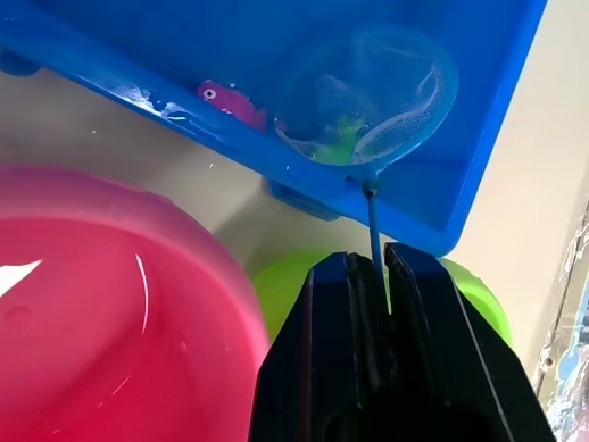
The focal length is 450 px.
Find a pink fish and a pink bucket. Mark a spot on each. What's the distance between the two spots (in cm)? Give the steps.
Pink fish: at (227, 99), depth ≈ 17.4 cm
Pink bucket: at (124, 338), depth ≈ 16.9 cm
Difference in the image plane ≈ 10.1 cm
Depth difference = 17.4 - 16.9 = 0.5 cm
Straight-line distance = √(difference in the image plane² + depth difference²) = √(10.1² + 0.5²) = 10.1 cm
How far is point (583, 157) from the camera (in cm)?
38.0
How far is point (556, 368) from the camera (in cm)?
36.4
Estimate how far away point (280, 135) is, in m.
0.181
